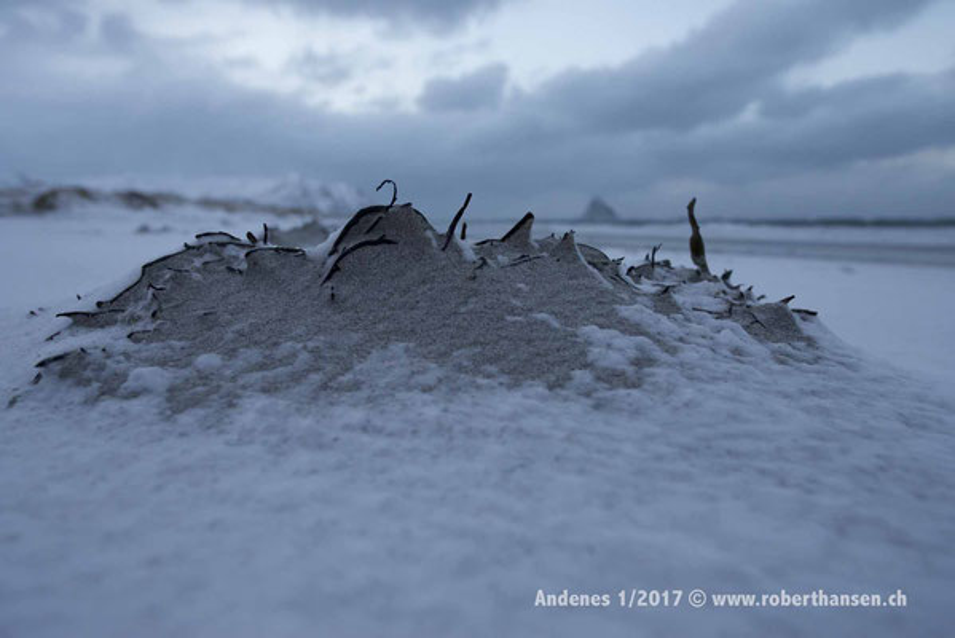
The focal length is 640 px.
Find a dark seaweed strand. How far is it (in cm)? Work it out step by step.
Pixel: (144, 275)
Edges: (96, 307), (198, 246)
Size in pixels = sqrt((198 - 96)^2 + (307 - 246)^2) = 119 px
Real size ≈ 10.8 cm
Depth = focal length * real size / size in pixels = 640 * 10.8 / 119 = 58.1 cm
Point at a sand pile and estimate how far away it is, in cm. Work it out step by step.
Pixel: (408, 313)
Edges: (64, 313), (810, 319)
Size in pixels = sqrt((810 - 64)^2 + (319 - 313)^2) = 746 px
Real size ≈ 60.3 cm
Depth = focal length * real size / size in pixels = 640 * 60.3 / 746 = 51.7 cm
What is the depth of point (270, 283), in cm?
55.2
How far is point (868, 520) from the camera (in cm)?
31.8
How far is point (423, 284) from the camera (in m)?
0.521
